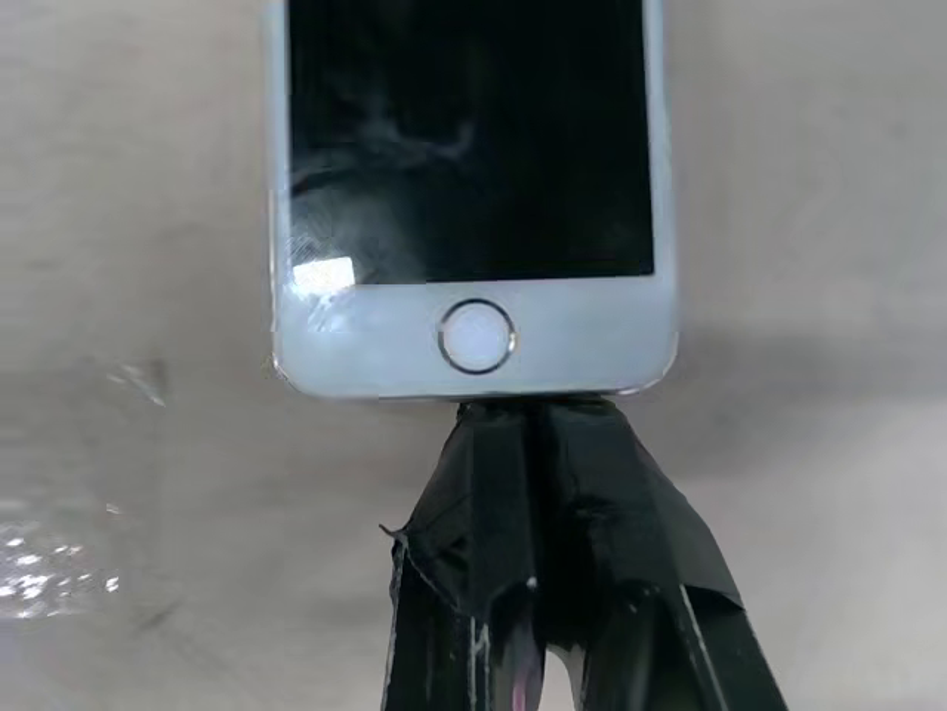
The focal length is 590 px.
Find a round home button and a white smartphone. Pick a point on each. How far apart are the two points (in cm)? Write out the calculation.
Round home button: at (475, 334), depth ≈ 8.1 cm
White smartphone: at (475, 211), depth ≈ 8.0 cm
Difference across the image ≈ 1.7 cm
Depth difference = 8.1 - 8.0 = 0.1 cm
Total distance = √(difference across the image² + depth difference²) = √(1.7² + 0.1²) = 1.7 cm
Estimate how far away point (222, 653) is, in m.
0.107
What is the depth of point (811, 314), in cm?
10.6
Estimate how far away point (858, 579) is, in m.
0.110
